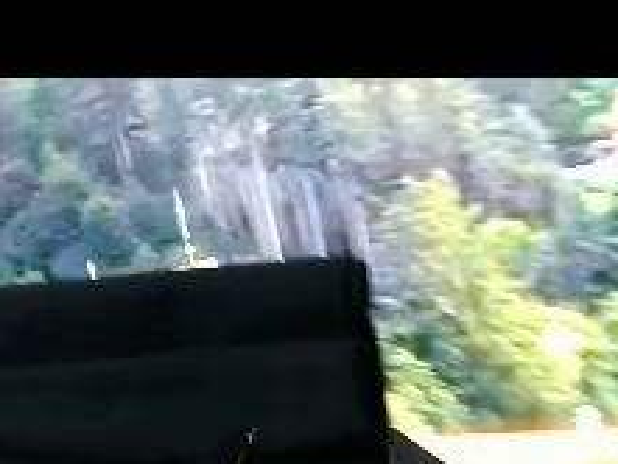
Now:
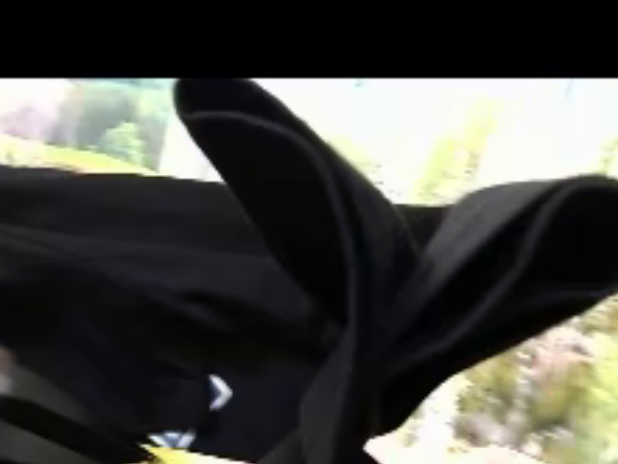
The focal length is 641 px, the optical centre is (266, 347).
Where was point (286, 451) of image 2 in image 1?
on the gripper
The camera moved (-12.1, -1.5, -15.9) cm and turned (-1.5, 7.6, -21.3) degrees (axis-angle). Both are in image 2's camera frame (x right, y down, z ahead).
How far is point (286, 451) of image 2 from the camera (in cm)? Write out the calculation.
Match in image 1: it moves with the camera, so can't triangulate
Depth ~ 14.6 cm
